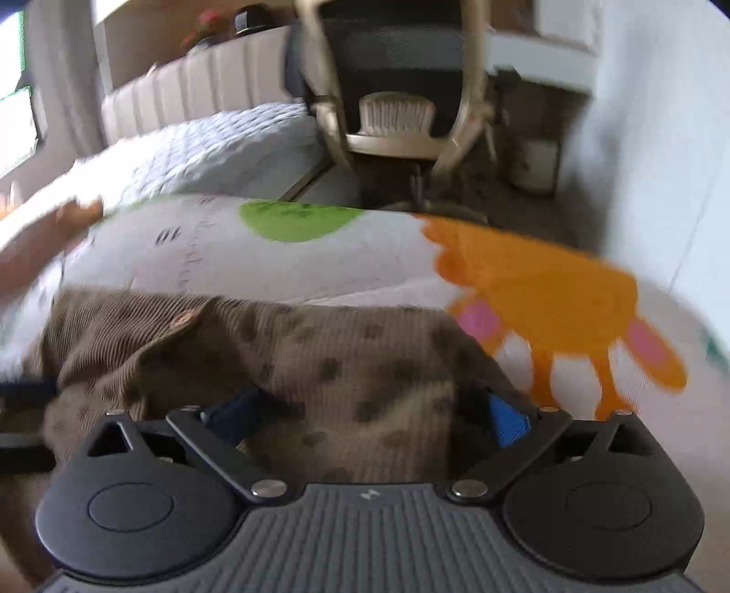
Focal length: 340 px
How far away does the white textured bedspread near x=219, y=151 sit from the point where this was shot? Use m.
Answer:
0.599 metres
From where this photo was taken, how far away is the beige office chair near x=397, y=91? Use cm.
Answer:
75.9 centimetres
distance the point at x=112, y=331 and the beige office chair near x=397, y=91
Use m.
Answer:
0.876 metres
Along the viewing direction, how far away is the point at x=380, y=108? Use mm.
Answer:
787 millimetres
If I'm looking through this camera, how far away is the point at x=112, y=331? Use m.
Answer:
0.142 metres
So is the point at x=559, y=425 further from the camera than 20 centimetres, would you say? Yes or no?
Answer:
No
